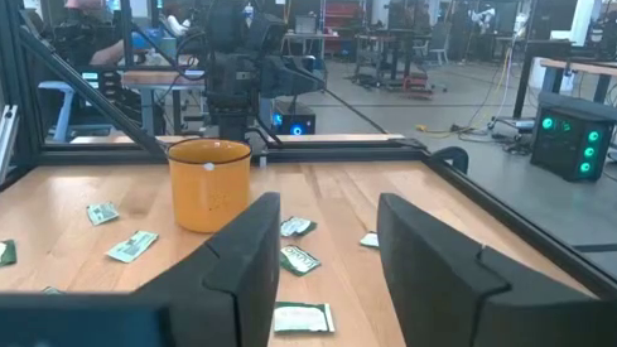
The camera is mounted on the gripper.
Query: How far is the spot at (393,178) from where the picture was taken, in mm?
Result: ~730 millimetres.
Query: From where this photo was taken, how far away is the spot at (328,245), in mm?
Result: ~502 millimetres.
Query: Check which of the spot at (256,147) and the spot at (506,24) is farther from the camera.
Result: The spot at (506,24).
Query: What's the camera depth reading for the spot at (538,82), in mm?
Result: ~4448 millimetres.
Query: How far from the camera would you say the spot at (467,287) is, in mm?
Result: ~64 millimetres.
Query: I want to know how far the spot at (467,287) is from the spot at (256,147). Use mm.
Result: ~717 millimetres.
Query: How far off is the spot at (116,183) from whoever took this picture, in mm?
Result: ~649 millimetres.
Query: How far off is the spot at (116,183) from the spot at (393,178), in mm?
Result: ~464 millimetres.
